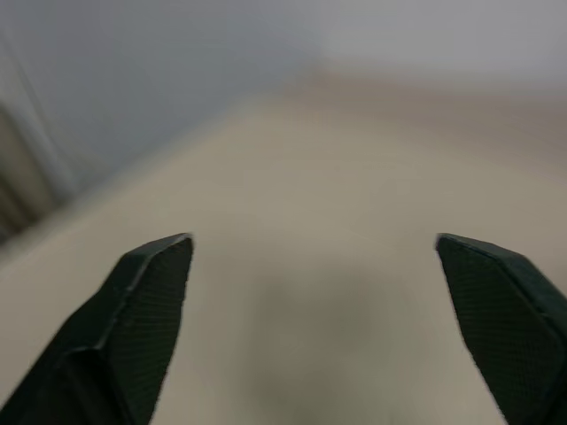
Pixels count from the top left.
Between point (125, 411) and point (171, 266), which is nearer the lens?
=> point (125, 411)
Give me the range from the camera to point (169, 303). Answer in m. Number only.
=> 0.082
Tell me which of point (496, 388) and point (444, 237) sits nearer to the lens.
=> point (496, 388)
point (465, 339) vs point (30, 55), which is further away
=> point (30, 55)
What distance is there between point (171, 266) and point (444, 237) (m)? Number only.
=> 0.073
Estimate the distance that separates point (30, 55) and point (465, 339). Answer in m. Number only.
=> 1.111
